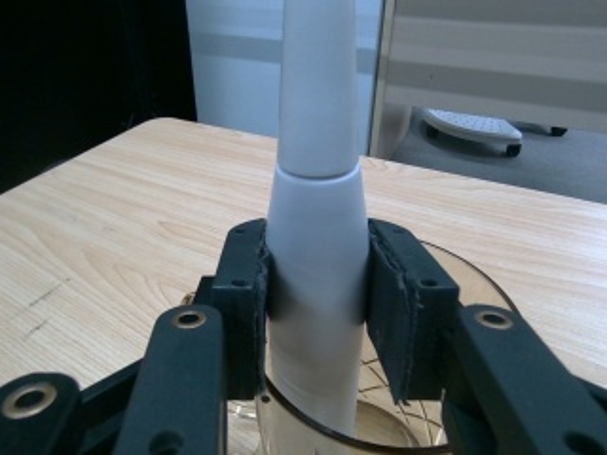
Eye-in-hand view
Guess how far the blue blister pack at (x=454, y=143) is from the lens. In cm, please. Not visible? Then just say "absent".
absent
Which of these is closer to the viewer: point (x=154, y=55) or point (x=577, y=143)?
point (x=154, y=55)
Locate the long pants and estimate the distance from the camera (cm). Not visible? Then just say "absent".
absent
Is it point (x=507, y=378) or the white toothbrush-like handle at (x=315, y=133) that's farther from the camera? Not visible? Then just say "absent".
the white toothbrush-like handle at (x=315, y=133)
